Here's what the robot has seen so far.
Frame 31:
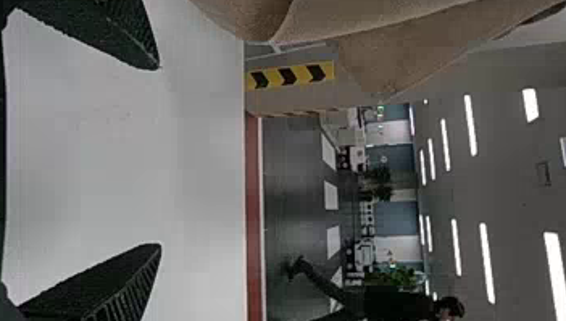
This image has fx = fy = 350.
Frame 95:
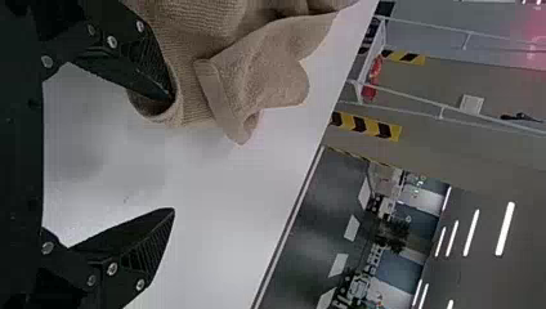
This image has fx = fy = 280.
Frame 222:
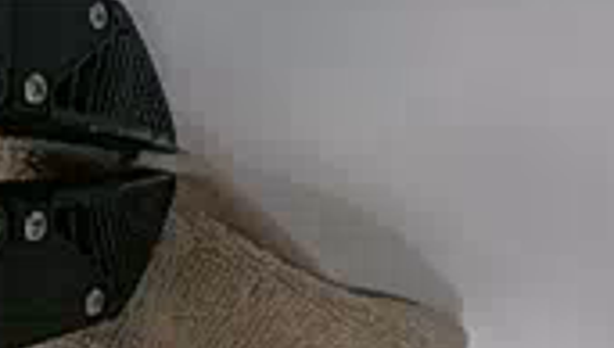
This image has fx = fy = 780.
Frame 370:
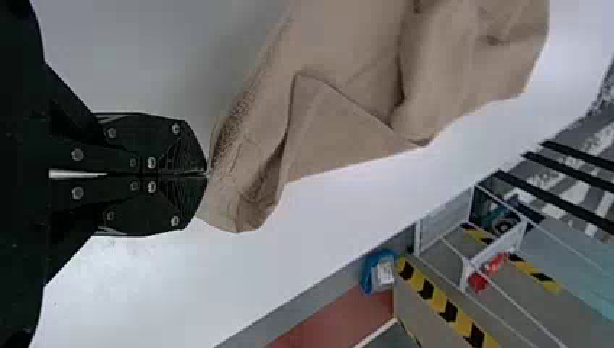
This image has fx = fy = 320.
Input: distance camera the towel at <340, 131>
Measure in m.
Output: Somewhere near 0.39 m.
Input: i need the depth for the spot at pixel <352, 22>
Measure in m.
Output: I'd estimate 0.34 m.
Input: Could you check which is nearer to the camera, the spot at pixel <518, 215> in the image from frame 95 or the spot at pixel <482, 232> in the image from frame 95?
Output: The spot at pixel <518, 215> in the image from frame 95 sits closer.
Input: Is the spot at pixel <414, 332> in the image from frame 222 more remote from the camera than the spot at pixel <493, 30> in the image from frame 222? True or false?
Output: true
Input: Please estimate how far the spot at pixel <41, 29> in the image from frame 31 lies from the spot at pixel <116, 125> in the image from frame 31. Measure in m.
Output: The distance is about 0.09 m.
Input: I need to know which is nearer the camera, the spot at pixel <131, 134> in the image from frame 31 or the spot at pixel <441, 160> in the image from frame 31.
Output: The spot at pixel <131, 134> in the image from frame 31 is closest.
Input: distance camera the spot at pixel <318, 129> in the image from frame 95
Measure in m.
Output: 0.49 m from the camera.
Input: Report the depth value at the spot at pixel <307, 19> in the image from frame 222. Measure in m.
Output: 0.19 m or so.
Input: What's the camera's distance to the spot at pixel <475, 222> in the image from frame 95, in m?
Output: I'd estimate 7.21 m.
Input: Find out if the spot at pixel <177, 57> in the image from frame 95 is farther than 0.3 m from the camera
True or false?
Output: false
